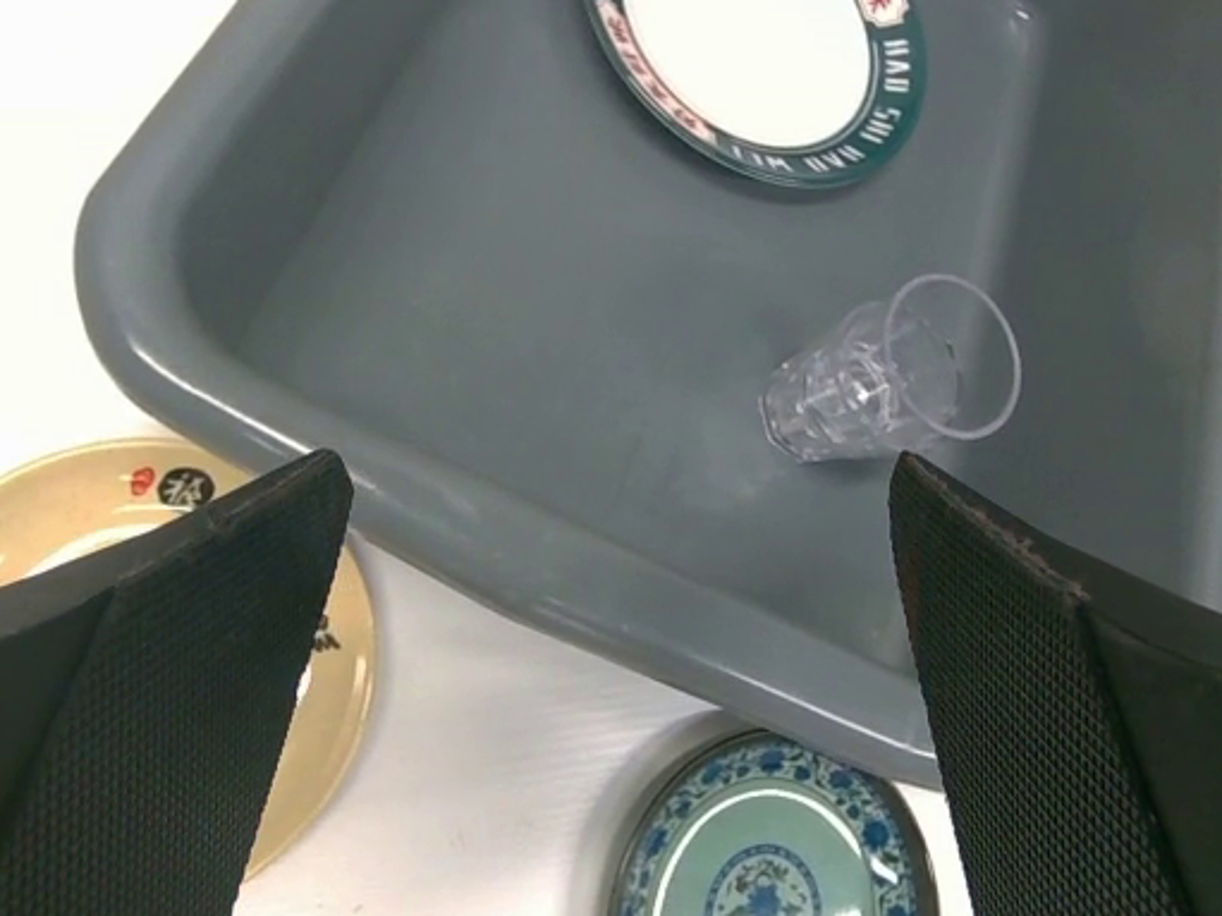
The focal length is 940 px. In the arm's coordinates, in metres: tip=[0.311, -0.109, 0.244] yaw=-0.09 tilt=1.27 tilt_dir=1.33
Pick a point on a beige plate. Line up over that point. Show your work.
Beige plate: at (80, 501)
Spot straight below the gripper: (474, 547)
Gap right in the picture ≈ -0.101 m
Gap up in the picture ≈ 0.027 m
Picture right, in the arm's axes = (cos(yaw), sin(yaw)) = (cos(-0.09), sin(-0.09)) = (0.996, -0.090)
Picture up, in the arm's axes = (-sin(yaw), cos(yaw)) = (0.090, 0.996)
Move = gap right × picture right + gap up × picture up = -0.101 × (0.996, -0.090) + 0.027 × (0.090, 0.996) = (-0.098, 0.036) m
Goal = tip + move = (0.311, -0.109) + (-0.098, 0.036) = (0.213, -0.073) m
Distance to move = √((-0.098)² + 0.036²) = 0.104 m
Lined up to begin with (within 0.02 m)? 0.104 ≥ 0.02, so no
